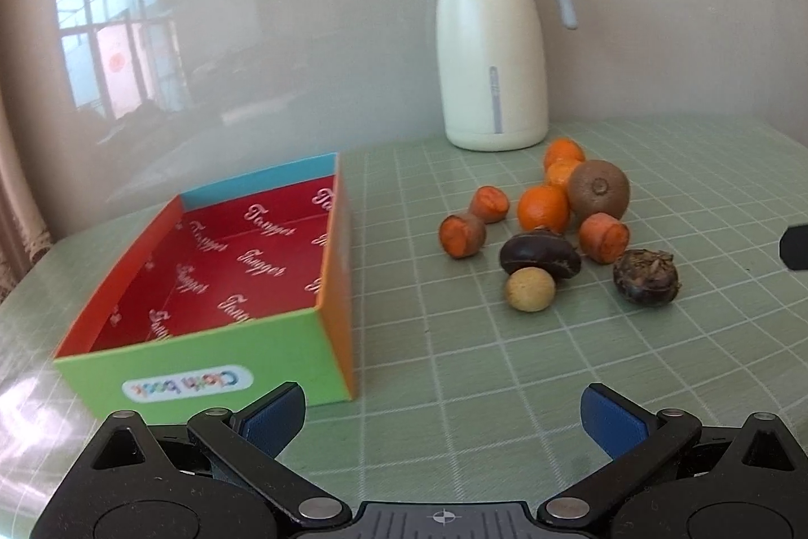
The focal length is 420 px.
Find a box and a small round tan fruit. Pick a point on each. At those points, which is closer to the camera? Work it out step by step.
Box: at (226, 301), depth ≈ 28.0 cm
Small round tan fruit: at (530, 288), depth ≈ 22.7 cm
Compare the depths: 22.7 < 28.0
Closer to the camera: small round tan fruit
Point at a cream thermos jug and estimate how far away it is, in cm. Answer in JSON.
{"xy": [490, 46], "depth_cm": 40.5}
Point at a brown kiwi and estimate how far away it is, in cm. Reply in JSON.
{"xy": [596, 186], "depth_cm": 26.7}
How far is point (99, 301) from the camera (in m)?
0.20
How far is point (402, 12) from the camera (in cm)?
47.6
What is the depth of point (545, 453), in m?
0.16
